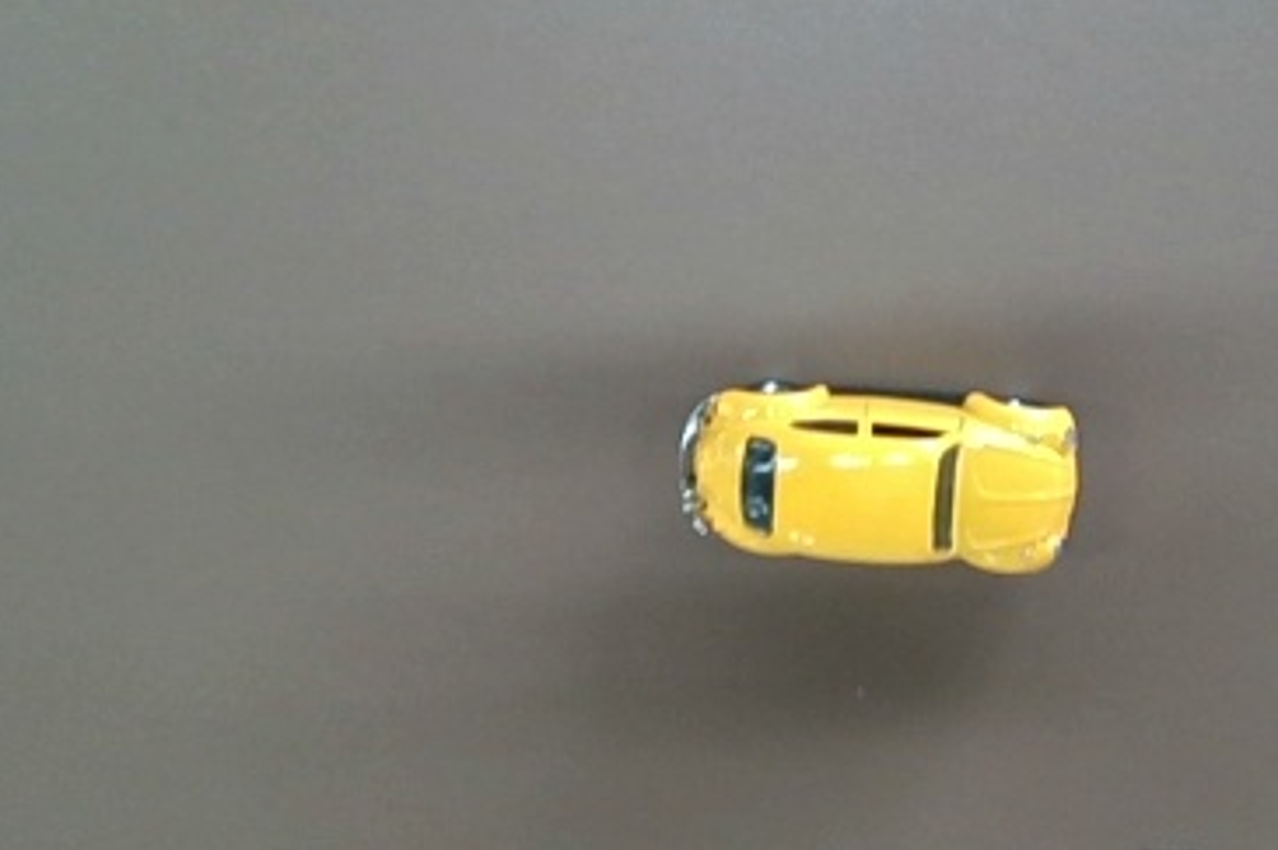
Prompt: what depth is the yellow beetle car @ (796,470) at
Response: Somewhere near 355 millimetres.

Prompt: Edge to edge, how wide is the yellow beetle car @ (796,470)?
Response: Looks like 46 millimetres.

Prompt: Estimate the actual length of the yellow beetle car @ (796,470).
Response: Looks like 110 millimetres.

